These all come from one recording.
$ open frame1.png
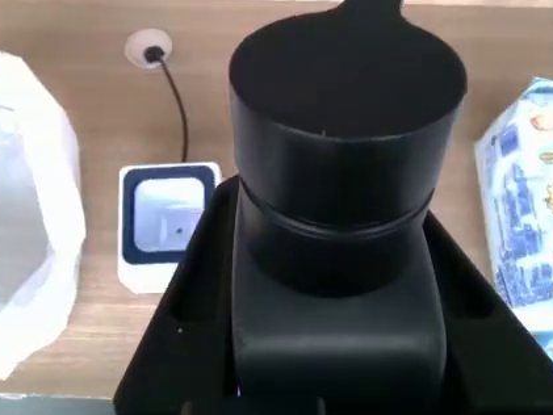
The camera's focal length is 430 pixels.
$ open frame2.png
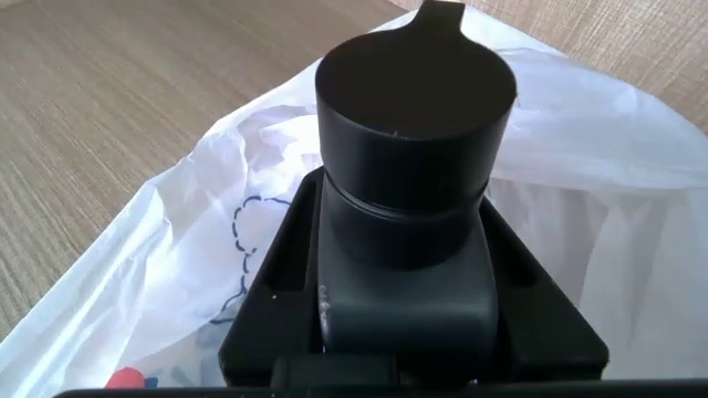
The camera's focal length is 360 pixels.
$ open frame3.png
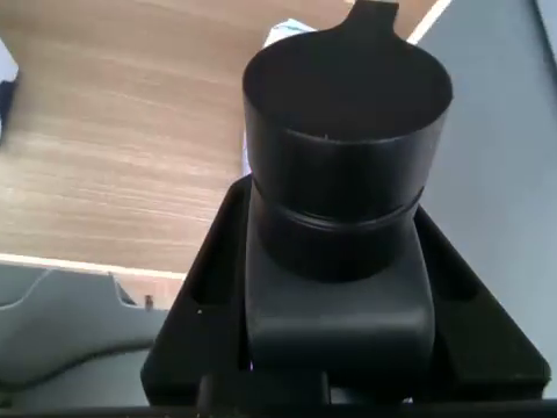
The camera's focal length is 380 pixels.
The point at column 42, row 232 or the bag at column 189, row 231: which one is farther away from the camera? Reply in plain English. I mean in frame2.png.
Looks like the point at column 42, row 232.
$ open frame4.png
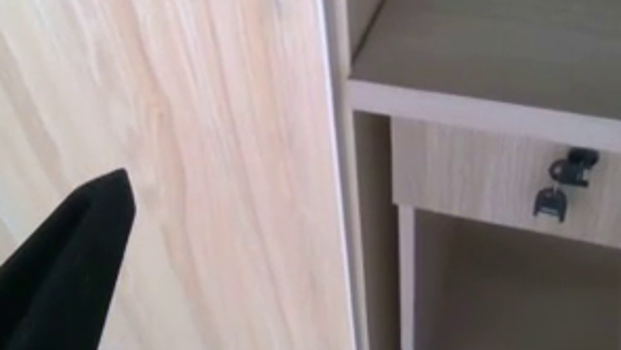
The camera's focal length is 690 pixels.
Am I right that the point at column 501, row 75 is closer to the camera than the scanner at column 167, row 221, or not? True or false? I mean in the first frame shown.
false
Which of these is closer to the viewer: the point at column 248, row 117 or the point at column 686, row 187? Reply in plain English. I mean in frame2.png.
Pretty sure it's the point at column 686, row 187.
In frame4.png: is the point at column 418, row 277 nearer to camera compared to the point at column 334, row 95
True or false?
false
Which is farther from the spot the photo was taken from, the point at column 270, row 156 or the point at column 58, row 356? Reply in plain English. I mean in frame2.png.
The point at column 270, row 156 is further away.
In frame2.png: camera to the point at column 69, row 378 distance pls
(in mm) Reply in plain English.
About 117 millimeters from the camera.
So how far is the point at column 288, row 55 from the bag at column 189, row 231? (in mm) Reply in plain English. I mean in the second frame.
approx 200 millimeters
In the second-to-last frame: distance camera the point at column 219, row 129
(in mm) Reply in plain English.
Somewhere near 491 millimeters.
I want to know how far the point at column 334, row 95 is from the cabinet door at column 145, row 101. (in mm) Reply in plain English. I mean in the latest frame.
I get 176 millimeters.
